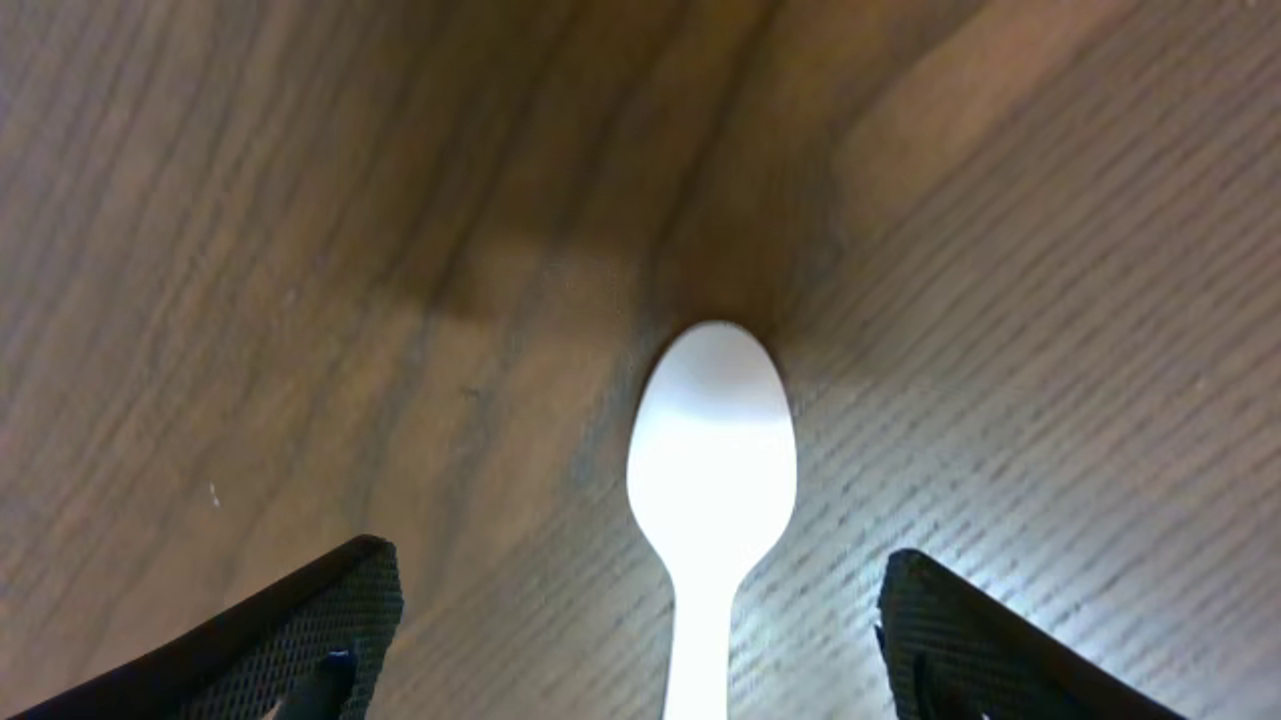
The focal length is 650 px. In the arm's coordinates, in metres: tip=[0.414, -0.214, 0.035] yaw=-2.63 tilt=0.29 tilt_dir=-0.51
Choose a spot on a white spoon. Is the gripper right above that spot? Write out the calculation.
White spoon: pixel (713, 441)
Where the gripper would land: (666, 485)
Error right in the image ≈ 0.010 m
Error up in the image ≈ 0.009 m
Image right, in the arm's axes = (cos(yaw), sin(yaw)) = (cos(-2.63), sin(-2.63)) = (-0.872, -0.490)
Image up, in the arm's axes = (-sin(yaw), cos(yaw)) = (0.490, -0.872)
Move = error right * image right + error up * image up = 0.010 * (-0.872, -0.490) + 0.009 * (0.490, -0.872) = (-0.004, -0.013) m
New position = tip + move = (0.414, -0.214) + (-0.004, -0.013) = (0.410, -0.227) m
Distance to move = sqrt((-0.004)^2 + (-0.013)^2) = 0.014 m
Lined up (within 0.02 m)? 0.014 < 0.02, so yes
